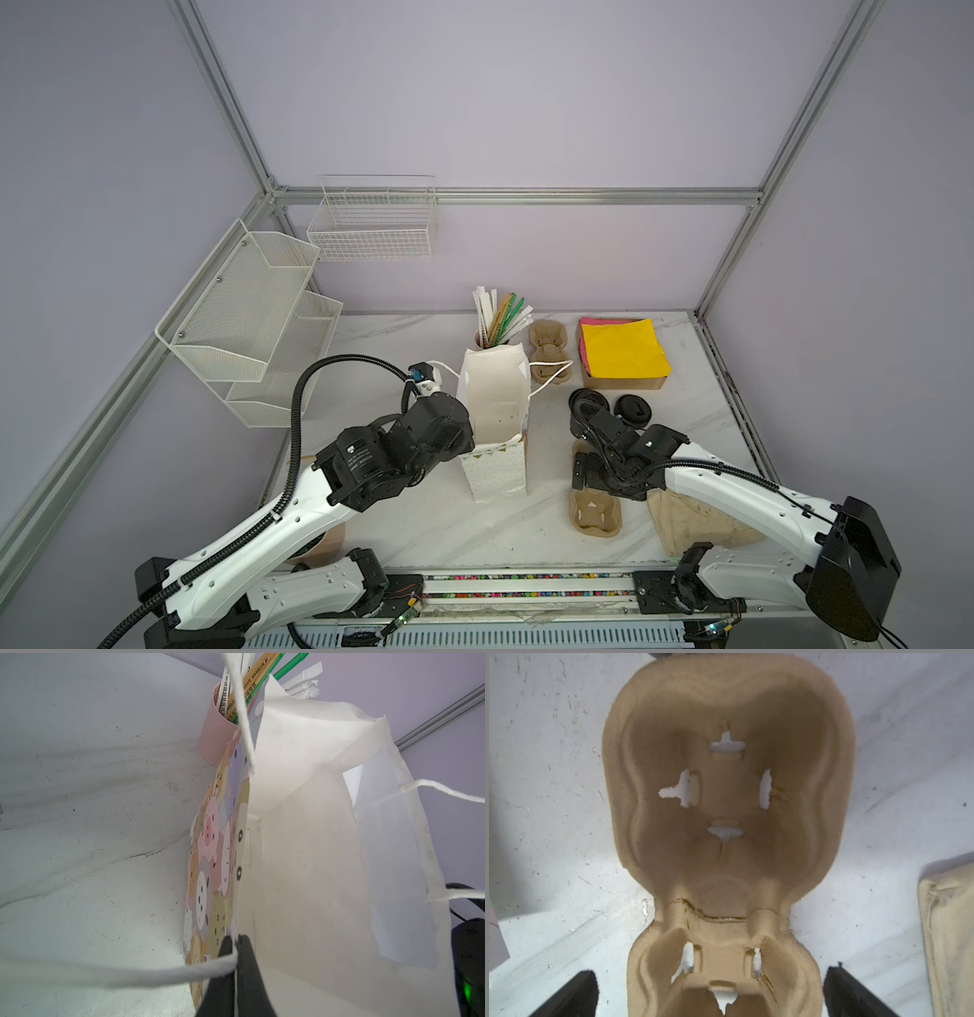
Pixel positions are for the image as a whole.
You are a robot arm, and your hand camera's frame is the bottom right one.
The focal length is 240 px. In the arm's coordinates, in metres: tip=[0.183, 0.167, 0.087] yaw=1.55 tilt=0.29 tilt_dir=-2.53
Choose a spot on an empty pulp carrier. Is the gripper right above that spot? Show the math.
Empty pulp carrier: pixel (725, 802)
Spot straight below the gripper: (715, 934)
Error right in the picture ≈ 0.001 m
Error up in the picture ≈ 0.058 m
Picture right, in the arm's axes = (cos(yaw), sin(yaw)) = (cos(1.55), sin(1.55)) = (0.021, 1.000)
Picture up, in the arm's axes = (-sin(yaw), cos(yaw)) = (-1.000, 0.021)
Move = error right * picture right + error up * picture up = 0.001 * (0.021, 1.000) + 0.058 * (-1.000, 0.021) = (-0.058, 0.002) m
Goal = tip + move = (0.183, 0.167) + (-0.058, 0.002) = (0.125, 0.169) m
Length of the move = sqrt((-0.058)^2 + 0.002^2) = 0.058 m
Lined up (within 0.02 m)? 0.058 >= 0.02, so no
